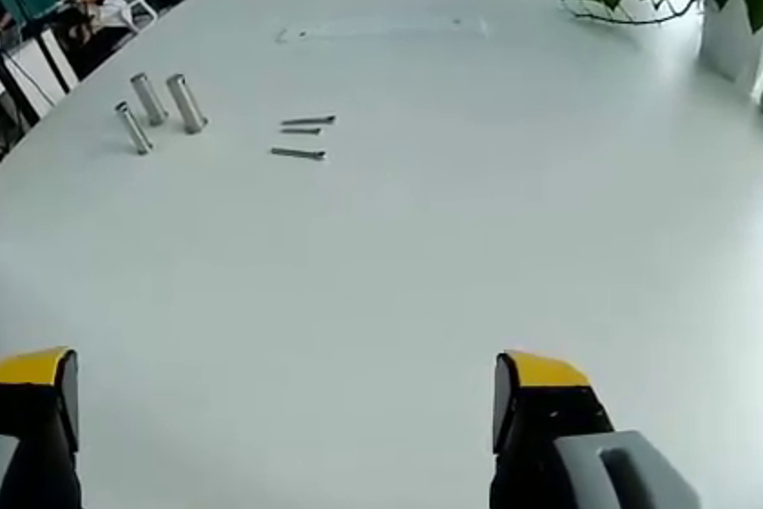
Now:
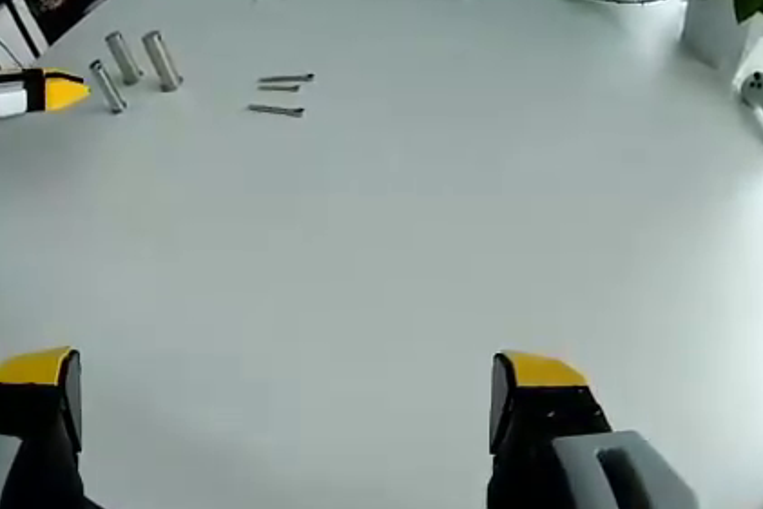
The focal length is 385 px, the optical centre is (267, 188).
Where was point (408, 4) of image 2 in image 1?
[428, 40]
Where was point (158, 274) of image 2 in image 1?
[180, 314]
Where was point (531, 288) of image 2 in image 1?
[549, 327]
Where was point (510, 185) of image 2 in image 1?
[529, 223]
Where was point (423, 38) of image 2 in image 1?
[443, 75]
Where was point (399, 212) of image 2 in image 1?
[418, 255]
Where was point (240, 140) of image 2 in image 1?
[262, 183]
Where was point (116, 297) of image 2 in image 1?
[139, 336]
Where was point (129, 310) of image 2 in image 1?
[151, 349]
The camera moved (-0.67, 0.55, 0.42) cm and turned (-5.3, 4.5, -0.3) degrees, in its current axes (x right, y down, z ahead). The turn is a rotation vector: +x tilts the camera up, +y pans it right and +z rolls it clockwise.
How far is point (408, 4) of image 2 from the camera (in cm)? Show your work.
Match in image 1: (428, 40)
Lens distortion: too large to triangulate
Depth by eye ≈ 41.2 cm
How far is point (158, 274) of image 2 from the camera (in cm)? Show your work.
Match in image 1: (180, 314)
Lens distortion: too large to triangulate
Depth by eye ≈ 24.3 cm
